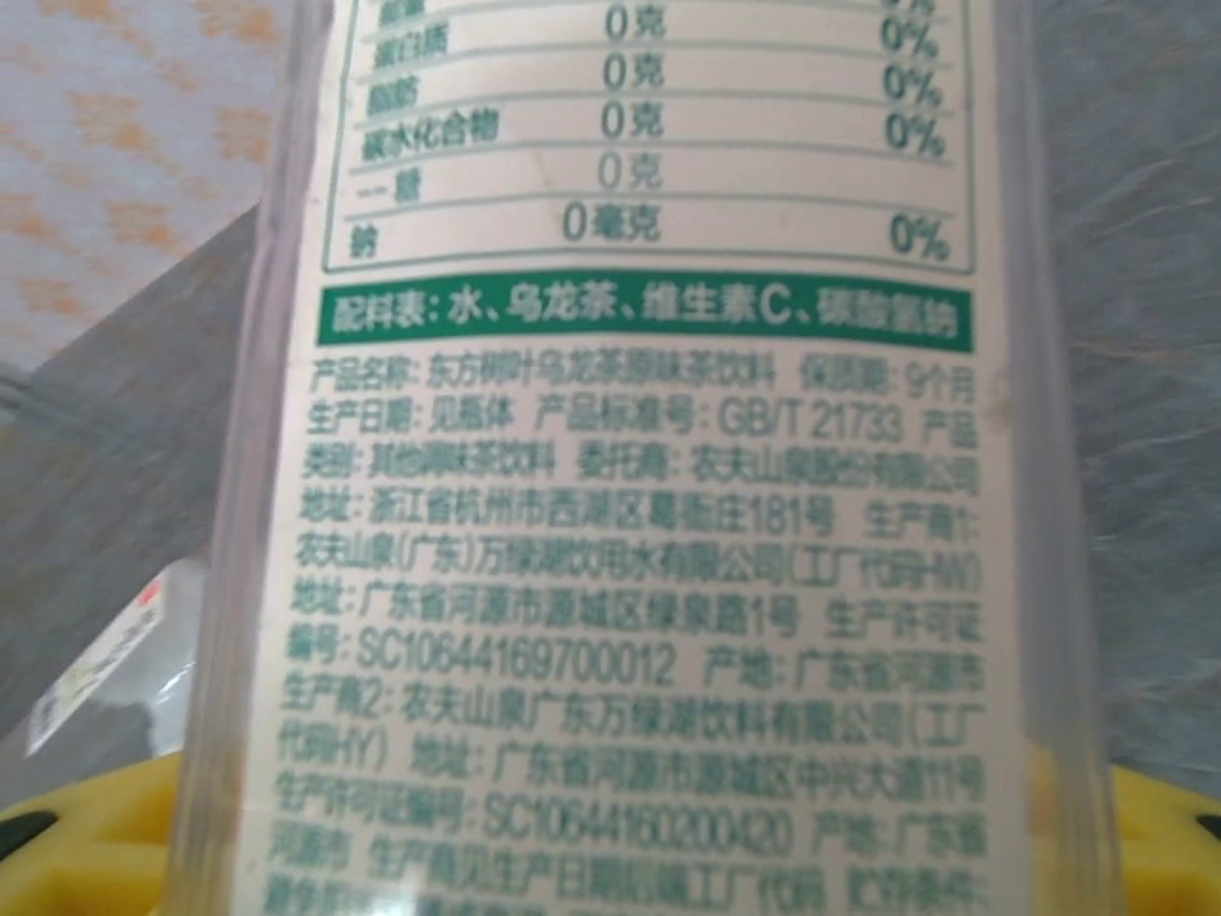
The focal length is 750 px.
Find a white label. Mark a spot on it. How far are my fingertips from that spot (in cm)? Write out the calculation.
Where the fingertips would meet: at (621, 732), depth ~ 9.3 cm
White label: at (638, 628), depth ~ 5.0 cm
Ahead = object depth - fingertip depth = 5.0 - 9.3 = -4.3 cm
Right of the fingertips ~ 0.1 cm
Down from the fingertips ~ -2.3 cm
Total distance = sqrt(ahead**2 + right**2 + down**2) = sqrt((-4.3)**2 + 0.1**2 + (-2.3)**2) = 4.9 cm
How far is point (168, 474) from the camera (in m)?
0.454
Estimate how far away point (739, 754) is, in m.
0.049
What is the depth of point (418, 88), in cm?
6.1
